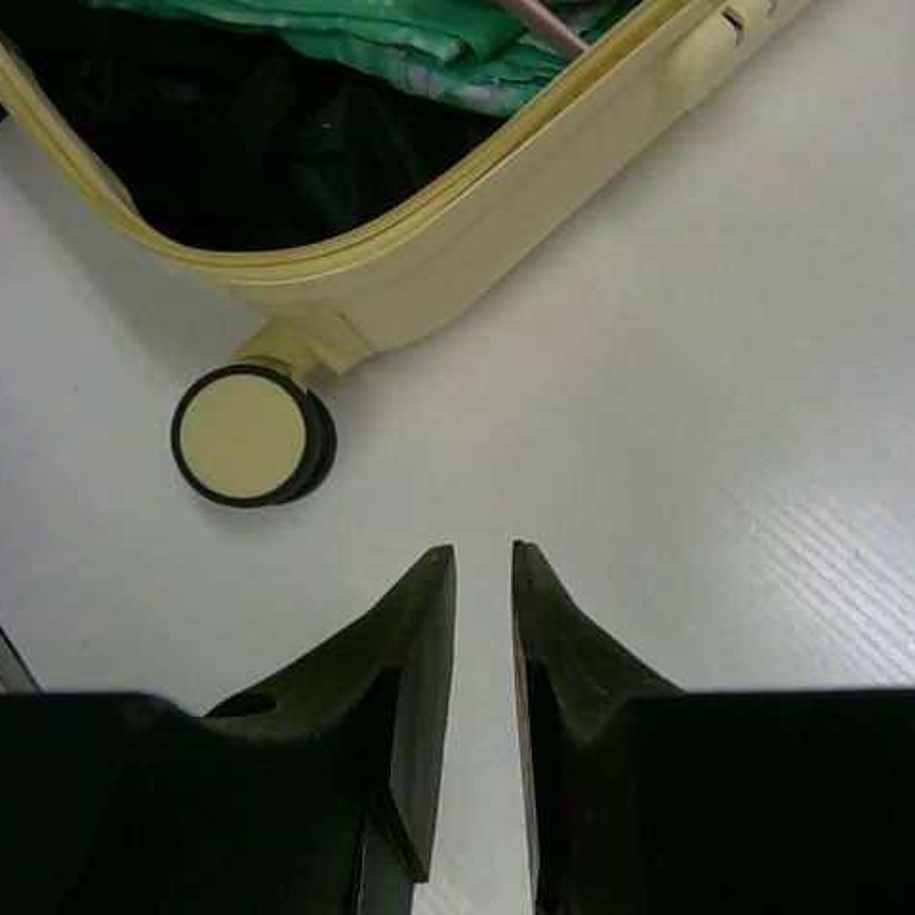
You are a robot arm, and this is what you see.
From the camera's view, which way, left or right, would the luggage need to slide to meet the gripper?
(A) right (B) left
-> A
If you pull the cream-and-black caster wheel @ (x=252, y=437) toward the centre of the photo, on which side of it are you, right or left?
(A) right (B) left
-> A
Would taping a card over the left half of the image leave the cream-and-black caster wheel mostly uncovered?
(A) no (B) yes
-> A
